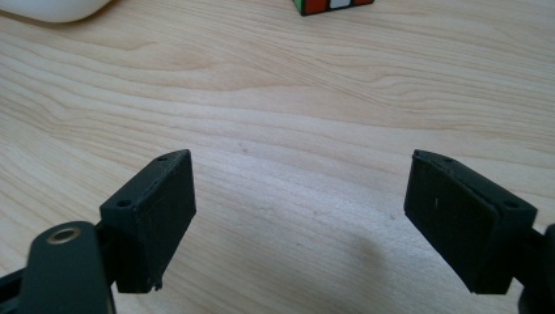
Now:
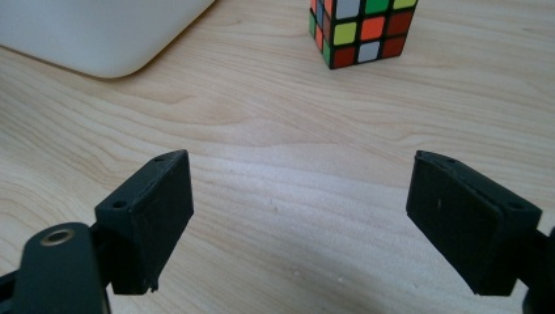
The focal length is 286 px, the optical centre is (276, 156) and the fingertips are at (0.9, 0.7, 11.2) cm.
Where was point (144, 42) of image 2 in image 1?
out of view
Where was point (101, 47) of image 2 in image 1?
out of view
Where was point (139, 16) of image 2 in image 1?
out of view
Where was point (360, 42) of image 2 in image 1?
out of view
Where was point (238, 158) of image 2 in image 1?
[205, 102]
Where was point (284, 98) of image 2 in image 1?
[254, 44]
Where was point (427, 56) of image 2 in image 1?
[399, 4]
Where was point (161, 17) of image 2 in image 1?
out of view
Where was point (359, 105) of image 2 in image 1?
[332, 49]
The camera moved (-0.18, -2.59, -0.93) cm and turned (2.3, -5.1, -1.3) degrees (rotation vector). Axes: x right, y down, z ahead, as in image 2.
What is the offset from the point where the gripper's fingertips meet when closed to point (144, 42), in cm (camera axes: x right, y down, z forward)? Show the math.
In image 1: out of view, so can't triangulate
Depth ≈ 21.1 cm
Right of the camera ≈ -9.9 cm
Down from the camera ≈ -8.5 cm
Offset = (right, down, depth) − fingertips = (-9.9, -8.5, 21.1) − (0.9, 0.7, 11.2) = (-10.8, -9.2, 9.9) cm
Between the fingers? no
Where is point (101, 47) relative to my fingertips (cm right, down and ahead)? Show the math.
In image 1: out of view, so can't triangulate
Depth ≈ 19.1 cm
Right of the camera ≈ -11.9 cm
Down from the camera ≈ -7.4 cm
Offset = (right, down, depth) − fingertips = (-11.9, -7.4, 19.1) − (0.9, 0.7, 11.2) = (-12.8, -8.1, 7.9) cm
Between the fingers? no
